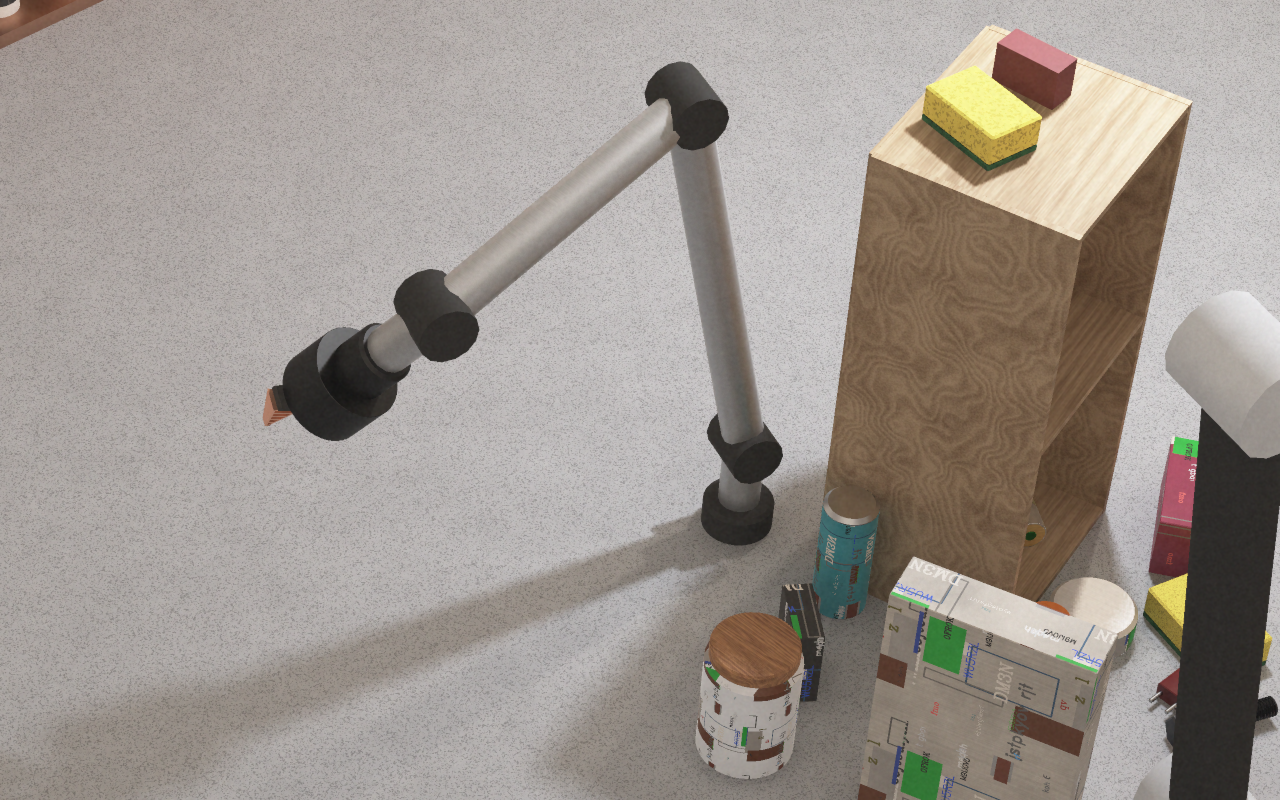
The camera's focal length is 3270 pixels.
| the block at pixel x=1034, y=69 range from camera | 288 centimeters |
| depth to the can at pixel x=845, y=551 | 305 centimeters |
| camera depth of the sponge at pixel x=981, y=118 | 281 centimeters |
